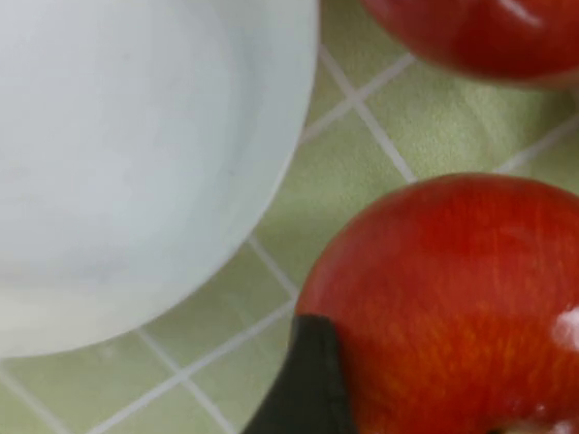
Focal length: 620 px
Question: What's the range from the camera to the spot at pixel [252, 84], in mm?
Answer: 178 mm

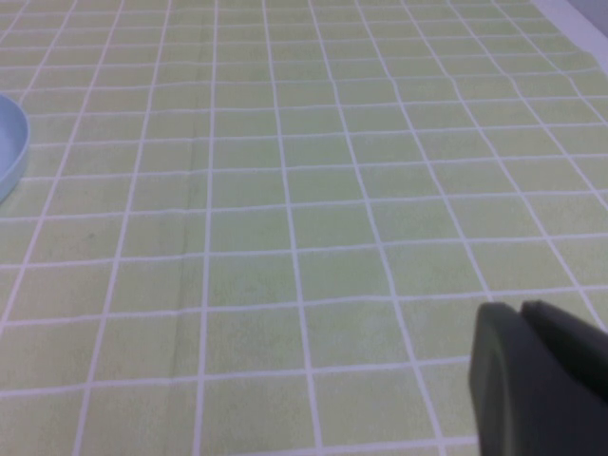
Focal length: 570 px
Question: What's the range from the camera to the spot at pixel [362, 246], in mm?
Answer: 342 mm

